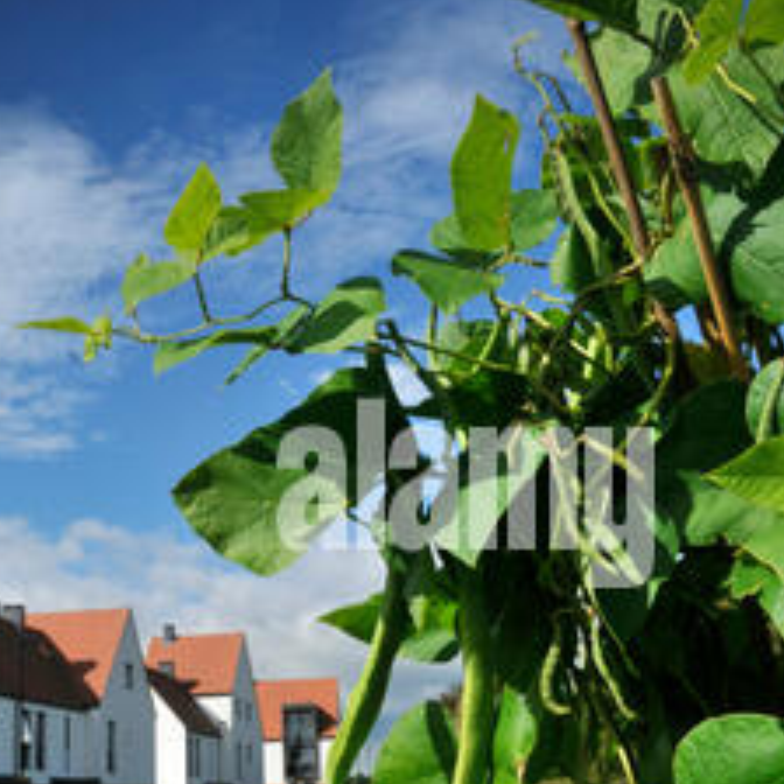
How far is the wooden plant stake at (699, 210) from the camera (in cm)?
63.2
